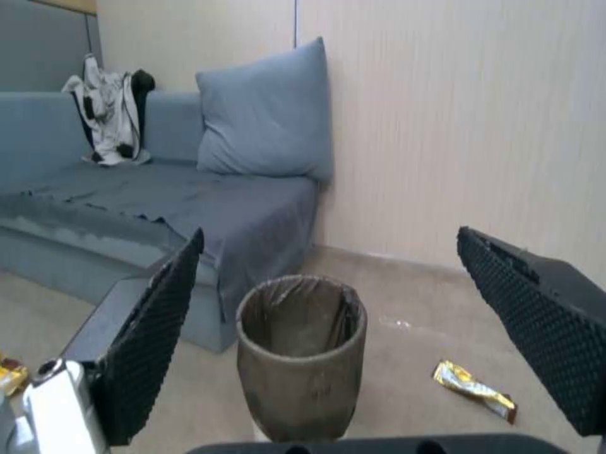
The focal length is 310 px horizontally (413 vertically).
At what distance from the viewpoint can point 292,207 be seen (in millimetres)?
1169

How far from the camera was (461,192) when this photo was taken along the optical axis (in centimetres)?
133.1

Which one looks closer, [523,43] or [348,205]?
[523,43]

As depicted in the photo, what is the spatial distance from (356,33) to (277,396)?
1206mm

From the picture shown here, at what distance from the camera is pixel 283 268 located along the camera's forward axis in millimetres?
1130

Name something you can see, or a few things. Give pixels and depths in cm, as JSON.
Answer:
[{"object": "yellow wrapper", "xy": [473, 389], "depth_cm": 79.5}]

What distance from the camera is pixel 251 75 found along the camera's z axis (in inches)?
55.45

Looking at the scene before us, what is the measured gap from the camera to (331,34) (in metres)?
1.368

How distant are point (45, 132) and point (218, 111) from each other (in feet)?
2.839

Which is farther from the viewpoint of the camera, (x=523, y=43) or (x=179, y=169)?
(x=179, y=169)

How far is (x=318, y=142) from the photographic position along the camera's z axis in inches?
54.66

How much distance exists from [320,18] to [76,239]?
46.08 inches

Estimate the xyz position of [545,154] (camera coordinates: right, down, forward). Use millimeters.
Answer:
(955, -229, 1197)

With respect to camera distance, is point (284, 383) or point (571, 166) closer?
point (284, 383)

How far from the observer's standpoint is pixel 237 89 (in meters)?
1.425

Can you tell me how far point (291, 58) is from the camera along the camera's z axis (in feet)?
4.445

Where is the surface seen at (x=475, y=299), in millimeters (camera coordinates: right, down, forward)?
(682, 198, 1213)

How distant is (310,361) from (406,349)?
1.885 ft
